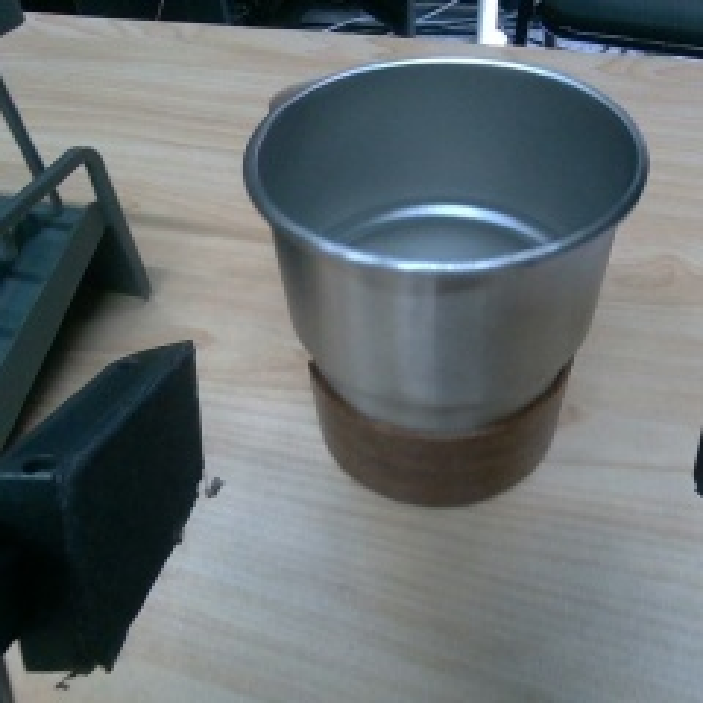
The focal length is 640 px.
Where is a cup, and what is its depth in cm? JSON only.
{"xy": [446, 294], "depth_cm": 10.8}
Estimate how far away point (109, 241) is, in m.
0.20
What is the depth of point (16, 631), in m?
0.06
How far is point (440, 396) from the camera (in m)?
0.13
